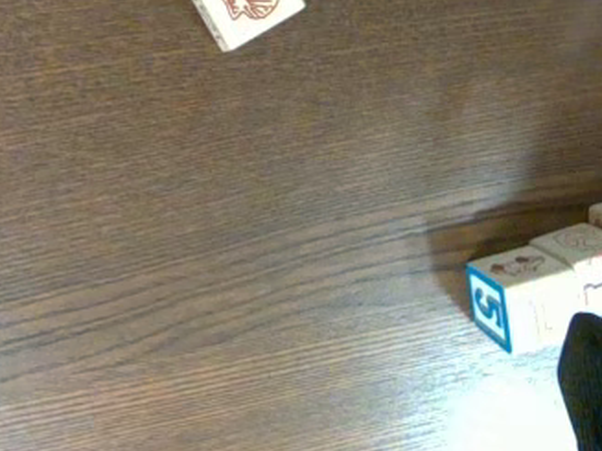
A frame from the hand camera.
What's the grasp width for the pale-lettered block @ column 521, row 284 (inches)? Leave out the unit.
1.6
